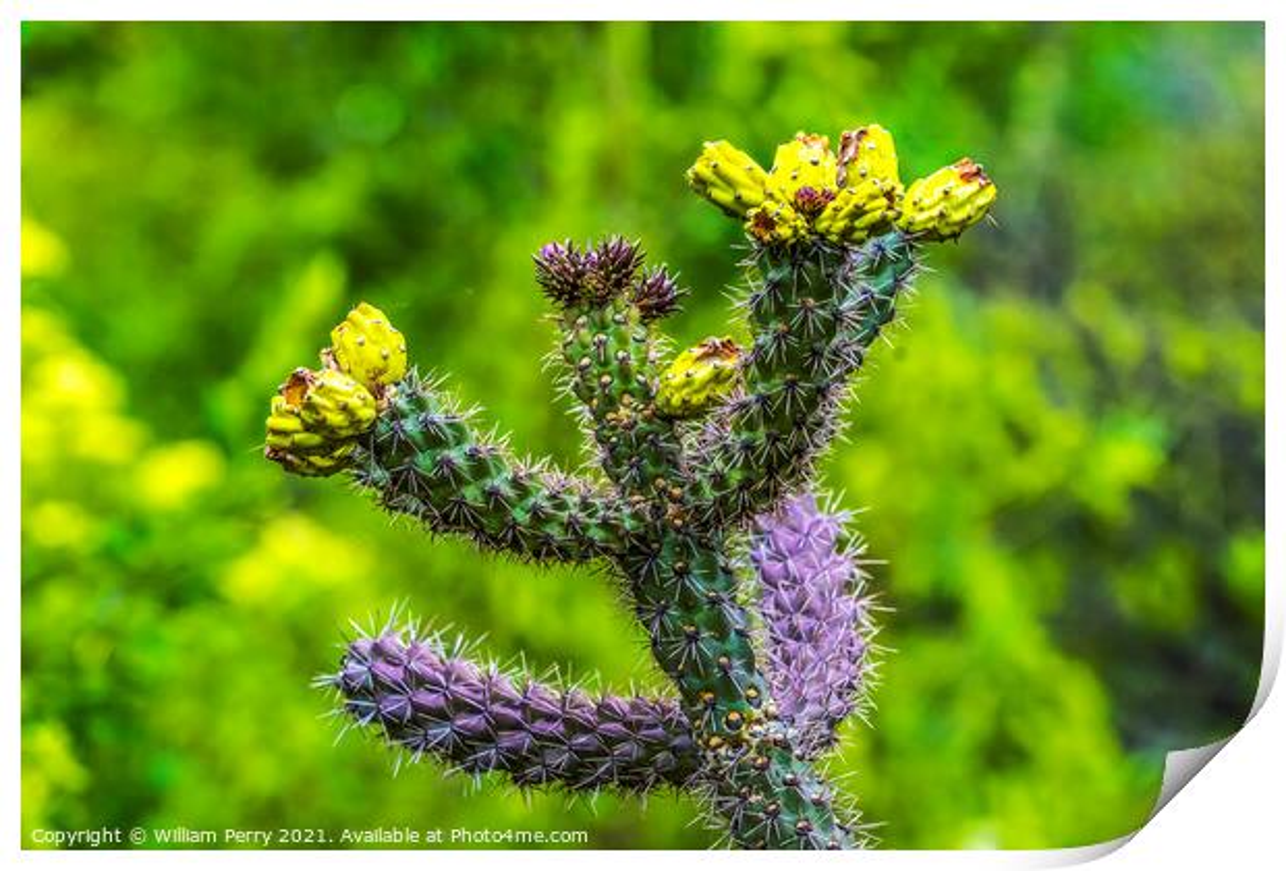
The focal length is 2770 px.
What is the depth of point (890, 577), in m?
1.30
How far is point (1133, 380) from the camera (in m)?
1.22
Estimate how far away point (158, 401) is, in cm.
124.7
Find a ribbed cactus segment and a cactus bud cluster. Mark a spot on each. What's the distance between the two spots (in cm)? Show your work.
Ribbed cactus segment: pixel (509, 718), depth ~ 88.5 cm
Cactus bud cluster: pixel (839, 191), depth ~ 79.8 cm
Difference across the image ~ 18.9 cm
Depth difference = 88.5 - 79.8 = 8.7 cm
Straight-line distance = sqrt(difference across the image**2 + depth difference**2) = sqrt(18.9**2 + 8.7**2) = 20.8 cm
